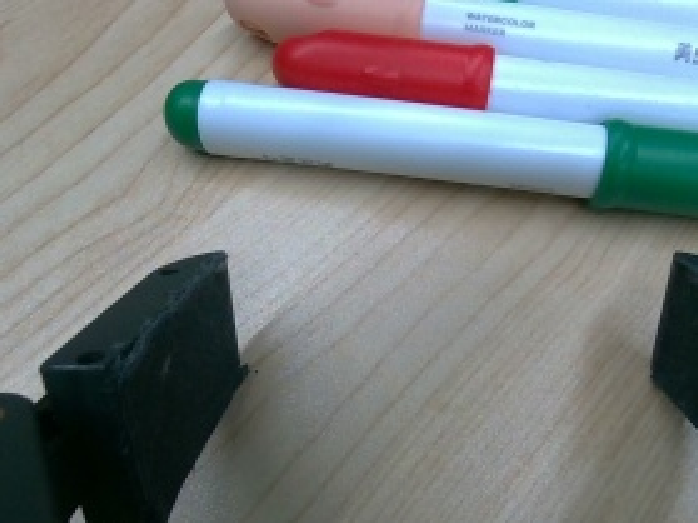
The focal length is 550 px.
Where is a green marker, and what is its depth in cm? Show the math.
Position in the image: (649, 168)
Opposite edges: (502, 186), (509, 116)
Apparent span = √((509 - 502)² + (186 - 116)²) = 70 px
True span ≈ 1.3 cm
Depth = focal length × true span / apparent span = 550 × 1.3 / 70 = 10.2 cm
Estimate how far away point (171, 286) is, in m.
0.071
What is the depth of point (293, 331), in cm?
10.4
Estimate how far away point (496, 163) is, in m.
0.106
